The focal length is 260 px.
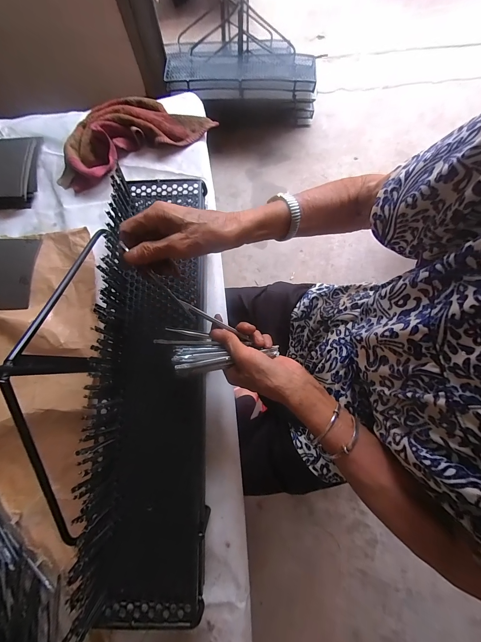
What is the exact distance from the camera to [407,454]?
257 millimetres

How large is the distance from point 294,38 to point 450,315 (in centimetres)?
237.9

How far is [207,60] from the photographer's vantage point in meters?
1.122

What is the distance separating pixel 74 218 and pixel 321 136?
135.0 cm

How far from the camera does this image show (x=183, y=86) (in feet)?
3.590

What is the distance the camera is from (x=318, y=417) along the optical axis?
29.2 centimetres

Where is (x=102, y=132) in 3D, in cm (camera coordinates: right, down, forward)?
(-27.7, -37.7, 50.2)

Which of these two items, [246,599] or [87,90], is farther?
[87,90]

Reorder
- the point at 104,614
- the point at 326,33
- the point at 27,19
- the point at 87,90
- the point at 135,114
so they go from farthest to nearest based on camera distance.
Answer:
the point at 326,33
the point at 87,90
the point at 27,19
the point at 135,114
the point at 104,614

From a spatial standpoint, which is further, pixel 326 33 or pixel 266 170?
pixel 326 33

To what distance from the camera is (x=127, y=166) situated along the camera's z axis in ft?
1.764

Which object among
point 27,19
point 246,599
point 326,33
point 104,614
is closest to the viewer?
point 104,614

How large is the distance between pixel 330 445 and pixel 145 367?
271 millimetres

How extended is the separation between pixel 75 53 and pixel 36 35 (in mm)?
161

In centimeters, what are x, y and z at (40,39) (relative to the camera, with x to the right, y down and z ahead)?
(-94.5, -132.8, 116.3)

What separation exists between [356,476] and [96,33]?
1974mm

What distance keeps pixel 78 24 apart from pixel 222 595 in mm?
2063

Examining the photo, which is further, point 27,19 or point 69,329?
point 27,19

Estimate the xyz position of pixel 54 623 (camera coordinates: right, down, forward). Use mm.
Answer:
(-263, 424, 379)

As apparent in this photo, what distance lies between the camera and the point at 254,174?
1275mm

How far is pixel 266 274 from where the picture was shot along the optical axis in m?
1.166

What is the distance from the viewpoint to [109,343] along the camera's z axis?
37.3 centimetres

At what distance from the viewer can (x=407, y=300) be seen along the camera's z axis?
0.267 meters
